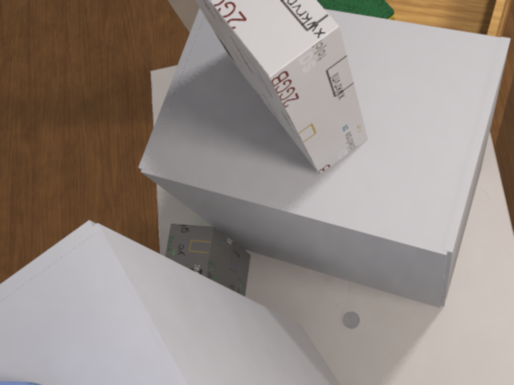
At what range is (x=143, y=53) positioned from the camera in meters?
2.216

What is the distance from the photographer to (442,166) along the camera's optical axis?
0.584 m

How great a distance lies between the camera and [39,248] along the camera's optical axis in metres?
2.100

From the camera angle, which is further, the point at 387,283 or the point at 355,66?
the point at 387,283

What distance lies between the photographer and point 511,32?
75.15 inches

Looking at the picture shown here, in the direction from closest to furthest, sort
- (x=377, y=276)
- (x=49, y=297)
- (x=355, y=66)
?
(x=49, y=297) < (x=355, y=66) < (x=377, y=276)

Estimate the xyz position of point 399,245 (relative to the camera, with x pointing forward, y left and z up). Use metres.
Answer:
(0.589, -0.129, -0.049)

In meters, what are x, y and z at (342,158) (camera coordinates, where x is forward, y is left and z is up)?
(0.610, -0.080, 0.032)

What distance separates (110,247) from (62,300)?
40 millimetres

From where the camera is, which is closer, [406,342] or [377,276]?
[377,276]

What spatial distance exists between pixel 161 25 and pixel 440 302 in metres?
1.646

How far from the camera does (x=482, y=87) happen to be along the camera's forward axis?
595 mm

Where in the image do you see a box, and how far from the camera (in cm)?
[294, 70], 43.2 cm

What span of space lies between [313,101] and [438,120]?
16.8 centimetres

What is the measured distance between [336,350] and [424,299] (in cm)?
15.2

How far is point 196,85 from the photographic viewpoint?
672 millimetres

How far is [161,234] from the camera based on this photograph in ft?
3.504

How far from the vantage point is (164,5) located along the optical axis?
7.387 feet
